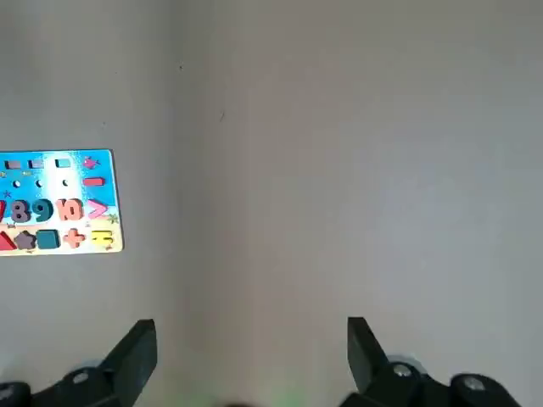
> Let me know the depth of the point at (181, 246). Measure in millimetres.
577mm.
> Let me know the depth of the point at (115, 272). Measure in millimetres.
585mm.
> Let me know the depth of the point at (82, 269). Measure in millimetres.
583mm.
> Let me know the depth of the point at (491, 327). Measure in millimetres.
613mm.
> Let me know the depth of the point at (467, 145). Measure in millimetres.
546mm.
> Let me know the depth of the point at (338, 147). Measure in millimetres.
546mm.
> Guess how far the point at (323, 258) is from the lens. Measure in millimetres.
584mm.
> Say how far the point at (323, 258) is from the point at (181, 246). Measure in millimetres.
252mm.
